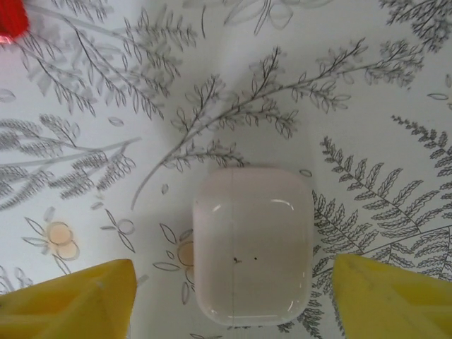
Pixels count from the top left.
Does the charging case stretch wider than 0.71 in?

yes

